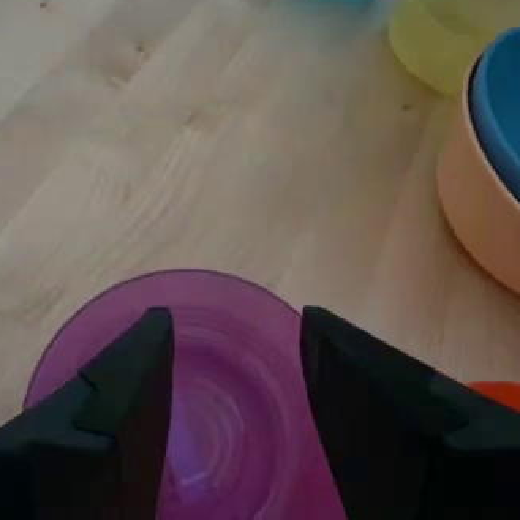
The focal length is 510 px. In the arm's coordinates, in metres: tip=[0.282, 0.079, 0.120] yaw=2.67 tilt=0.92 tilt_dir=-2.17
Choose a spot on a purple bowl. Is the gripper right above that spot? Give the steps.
Purple bowl: pixel (207, 411)
Going straight down, the gripper lands at: (171, 443)
Gap right in the picture: about 0.016 m
Gap up in the picture: about 0.014 m
Picture right, in the arm's axes = (cos(yaw), sin(yaw)) = (cos(2.67), sin(2.67)) = (-0.891, 0.454)
Picture up, in the arm's axes = (-sin(yaw), cos(yaw)) = (-0.454, -0.891)
Move = gap right * picture right + gap up * picture up = 0.016 * (-0.891, 0.454) + 0.014 * (-0.454, -0.891) = (-0.021, -0.005) m
Target = tip + move = (0.282, 0.079) + (-0.021, -0.005) = (0.261, 0.074) m
Length of the move = sqrt((-0.021)^2 + (-0.005)^2) = 0.022 m
Lined up (within 0.02 m)? 0.022 >= 0.02, so no
